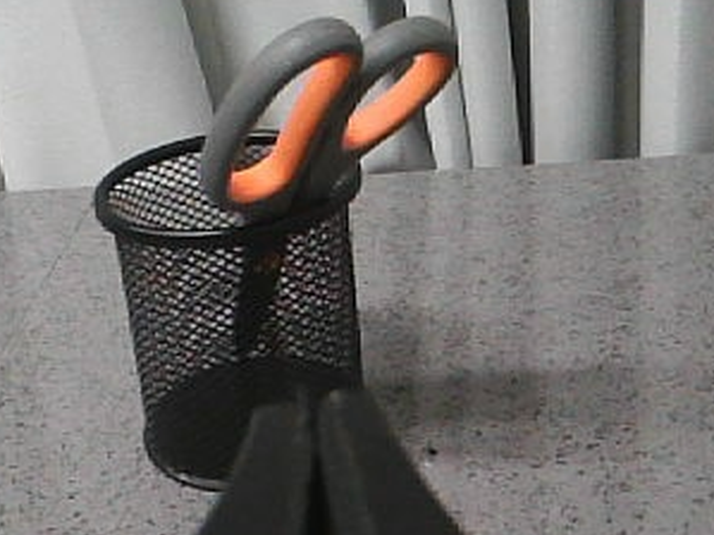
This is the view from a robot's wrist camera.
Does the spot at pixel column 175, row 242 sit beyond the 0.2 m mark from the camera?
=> yep
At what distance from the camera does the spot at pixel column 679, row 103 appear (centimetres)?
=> 61.9 cm
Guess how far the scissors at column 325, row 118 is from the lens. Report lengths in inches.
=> 12.5 in
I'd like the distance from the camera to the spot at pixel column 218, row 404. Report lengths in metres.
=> 0.378 m
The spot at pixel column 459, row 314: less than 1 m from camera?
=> yep
